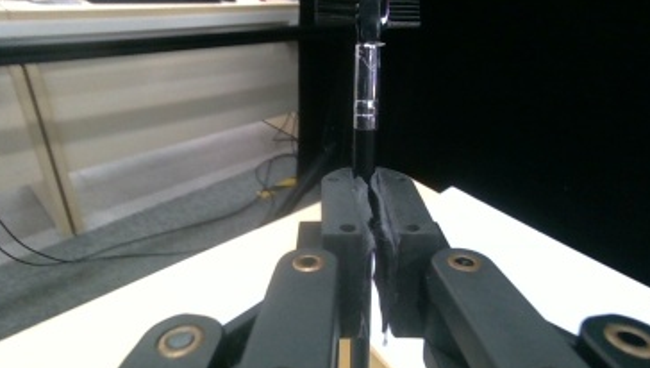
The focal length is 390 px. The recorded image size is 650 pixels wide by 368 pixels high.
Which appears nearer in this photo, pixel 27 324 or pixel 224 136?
pixel 27 324

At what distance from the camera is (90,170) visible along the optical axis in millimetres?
1500

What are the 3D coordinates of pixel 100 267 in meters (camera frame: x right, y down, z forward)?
(-0.728, 0.270, 1.261)

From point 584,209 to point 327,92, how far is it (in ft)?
2.732

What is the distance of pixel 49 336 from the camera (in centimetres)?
32.1

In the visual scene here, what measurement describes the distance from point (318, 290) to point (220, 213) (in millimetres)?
1571

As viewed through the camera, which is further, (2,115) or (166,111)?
(166,111)

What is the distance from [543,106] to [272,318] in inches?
32.18

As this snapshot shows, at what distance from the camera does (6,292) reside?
1136 millimetres

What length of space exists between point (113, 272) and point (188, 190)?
1.668 ft

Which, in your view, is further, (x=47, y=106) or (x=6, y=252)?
(x=6, y=252)

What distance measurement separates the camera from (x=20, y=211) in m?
1.343

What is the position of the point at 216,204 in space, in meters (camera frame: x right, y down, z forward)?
(-0.449, 0.085, 1.616)

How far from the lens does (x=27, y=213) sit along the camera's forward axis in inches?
53.48

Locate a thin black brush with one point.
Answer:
[365,97]

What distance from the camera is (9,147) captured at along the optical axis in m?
1.091

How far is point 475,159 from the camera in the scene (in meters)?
0.877

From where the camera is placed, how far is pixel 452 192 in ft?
1.776
